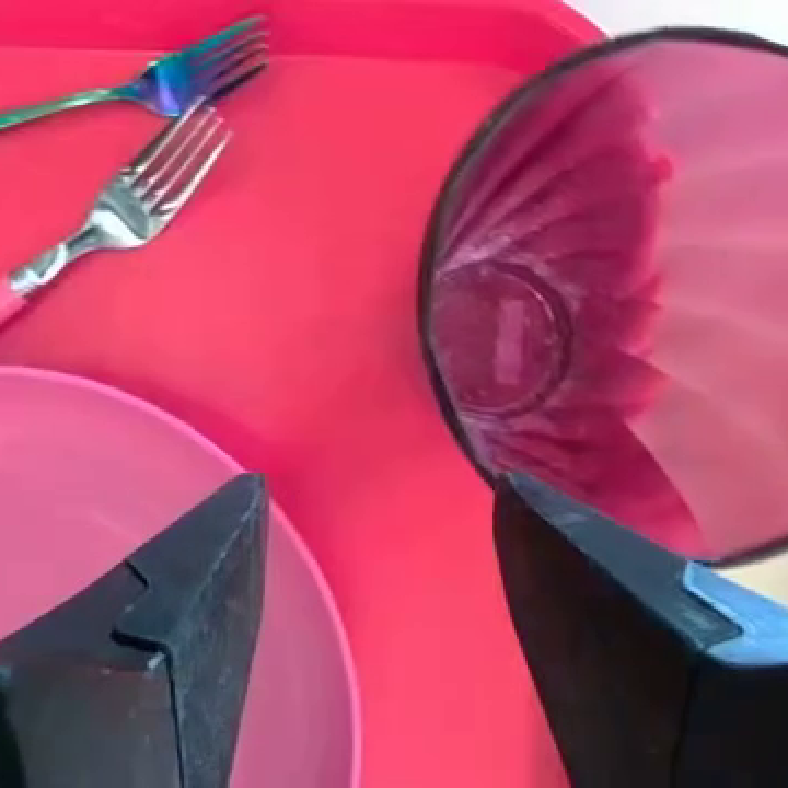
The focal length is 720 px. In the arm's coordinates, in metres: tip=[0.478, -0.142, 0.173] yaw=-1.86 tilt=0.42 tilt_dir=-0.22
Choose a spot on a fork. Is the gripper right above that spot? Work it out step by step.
Fork: pixel (18, 281)
Where the gripper would land: (367, 466)
Error right in the picture ≈ -0.133 m
Error up in the picture ≈ 0.070 m
Picture right, in the arm's axes = (cos(yaw), sin(yaw)) = (cos(-1.86), sin(-1.86)) = (-0.285, -0.958)
Picture up, in the arm's axes = (-sin(yaw), cos(yaw)) = (0.958, -0.285)
Move = error right × picture right + error up × picture up = -0.133 × (-0.285, -0.958) + 0.070 × (0.958, -0.285) = (0.105, 0.107) m
Goal = tip + move = (0.478, -0.142) + (0.105, 0.107) = (0.583, -0.035) m
Length of the move = √(0.105² + 0.107²) = 0.150 m
Lined up (within 0.02 m)? 0.150 ≥ 0.02, so no
